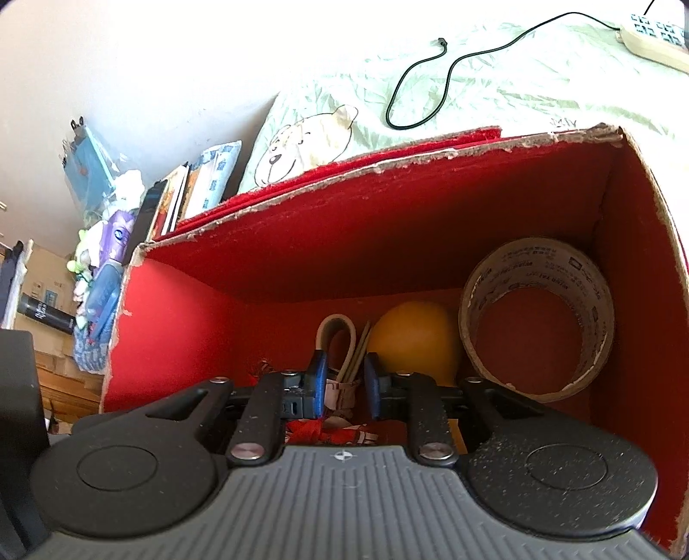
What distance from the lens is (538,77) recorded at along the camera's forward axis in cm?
25.4

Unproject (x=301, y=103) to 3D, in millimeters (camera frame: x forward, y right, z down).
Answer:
(442, -68, -277)

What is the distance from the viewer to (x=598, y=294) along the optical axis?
0.414ft

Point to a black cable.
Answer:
(449,77)

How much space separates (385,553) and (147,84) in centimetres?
72.8

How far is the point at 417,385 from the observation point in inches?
3.51

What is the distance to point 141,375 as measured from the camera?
19.3 cm

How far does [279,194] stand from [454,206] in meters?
0.080

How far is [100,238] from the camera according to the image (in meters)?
0.586

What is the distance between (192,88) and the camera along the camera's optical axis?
0.490 metres

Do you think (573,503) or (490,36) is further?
(490,36)

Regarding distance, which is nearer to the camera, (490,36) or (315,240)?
(315,240)

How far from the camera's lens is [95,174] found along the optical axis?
56.9 centimetres

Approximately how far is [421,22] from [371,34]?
0.263ft

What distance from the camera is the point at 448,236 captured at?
0.522 ft

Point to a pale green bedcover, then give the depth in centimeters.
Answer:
[495,86], 27.6 centimeters

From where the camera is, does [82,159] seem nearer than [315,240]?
No

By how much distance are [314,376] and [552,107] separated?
0.323 metres

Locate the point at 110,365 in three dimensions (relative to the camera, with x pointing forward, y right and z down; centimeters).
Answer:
(17.2, -16.1, 5.8)
